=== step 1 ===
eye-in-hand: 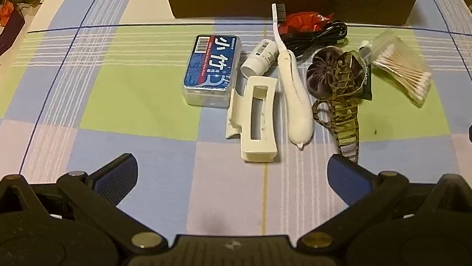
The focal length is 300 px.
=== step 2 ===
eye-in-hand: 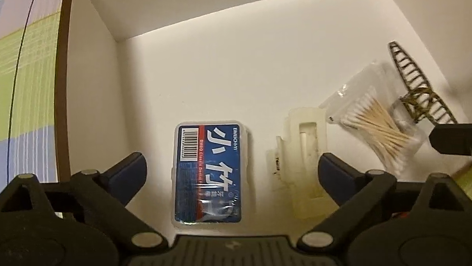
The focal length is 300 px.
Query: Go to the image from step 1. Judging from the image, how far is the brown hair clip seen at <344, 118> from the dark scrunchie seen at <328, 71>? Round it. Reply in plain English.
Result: Approximately 5 centimeters.
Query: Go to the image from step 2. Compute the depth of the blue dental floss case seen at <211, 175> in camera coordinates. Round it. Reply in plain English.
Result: Around 20 centimeters.
